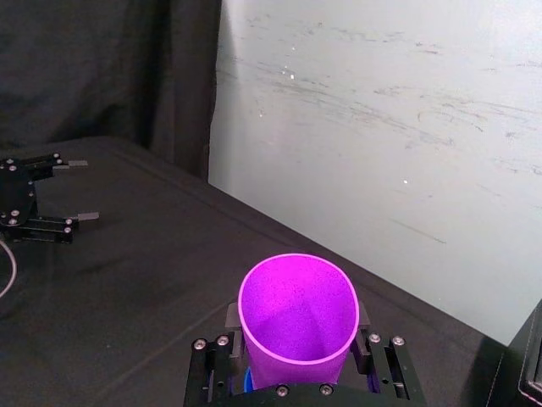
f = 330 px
Does the spot at pixel (360, 26) fall at a range of less than 1 m from the camera?

Yes.

What's the distance to the spot at pixel (223, 62) from the camera position? Measure in meters. Just the number.

0.882

How much more distant than the spot at pixel (319, 69) is the spot at pixel (242, 118)? Measure in meters. Just the number.

0.193

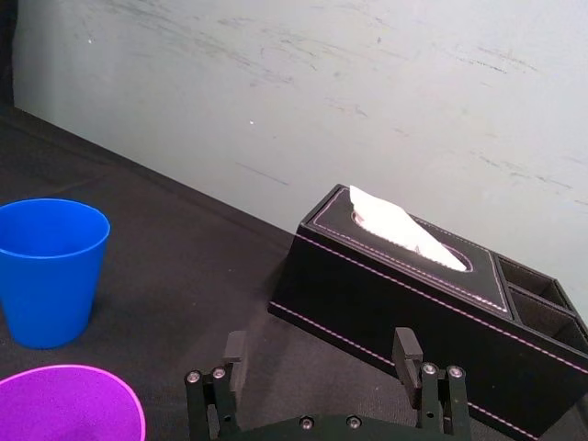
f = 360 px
Does the spot at pixel (178, 327) fall at a range of less than 0.5 m from the camera?

Yes.

What's the distance to the spot at pixel (91, 128) from the camera position? Measure in meters. Just the number.

0.833

